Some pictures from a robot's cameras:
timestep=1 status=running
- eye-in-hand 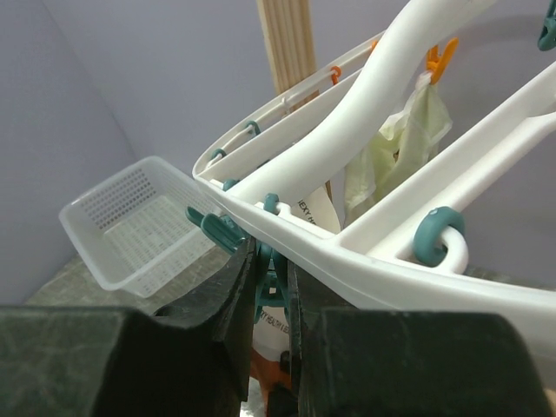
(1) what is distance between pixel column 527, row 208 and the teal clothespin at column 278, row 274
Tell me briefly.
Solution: Best guess: 481 millimeters.
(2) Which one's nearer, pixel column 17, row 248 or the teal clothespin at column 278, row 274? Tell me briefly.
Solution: The teal clothespin at column 278, row 274 is in front.
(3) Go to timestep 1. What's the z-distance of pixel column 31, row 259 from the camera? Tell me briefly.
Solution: It's roughly 751 millimeters from the lens.
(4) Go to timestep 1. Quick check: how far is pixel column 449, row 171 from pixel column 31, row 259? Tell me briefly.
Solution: It's about 895 millimeters.
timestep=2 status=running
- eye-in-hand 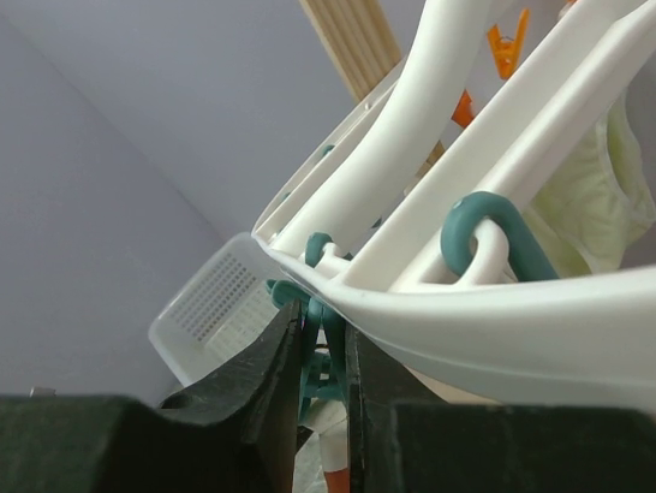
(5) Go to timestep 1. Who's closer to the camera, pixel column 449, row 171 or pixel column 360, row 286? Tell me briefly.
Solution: Pixel column 360, row 286 is nearer.
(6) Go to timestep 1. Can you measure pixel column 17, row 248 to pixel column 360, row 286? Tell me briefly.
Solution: Just about 866 millimeters.
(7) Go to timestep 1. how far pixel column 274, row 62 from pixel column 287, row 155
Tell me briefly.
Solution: My estimate is 223 millimeters.
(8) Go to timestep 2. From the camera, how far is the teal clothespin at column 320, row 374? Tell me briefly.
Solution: Somewhere near 142 millimeters.
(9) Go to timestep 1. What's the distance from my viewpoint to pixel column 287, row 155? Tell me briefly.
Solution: That's 148 millimeters.
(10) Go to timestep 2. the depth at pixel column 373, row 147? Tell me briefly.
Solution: 152 millimeters.
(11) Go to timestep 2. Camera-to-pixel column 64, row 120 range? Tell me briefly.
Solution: The camera is 780 millimeters from pixel column 64, row 120.
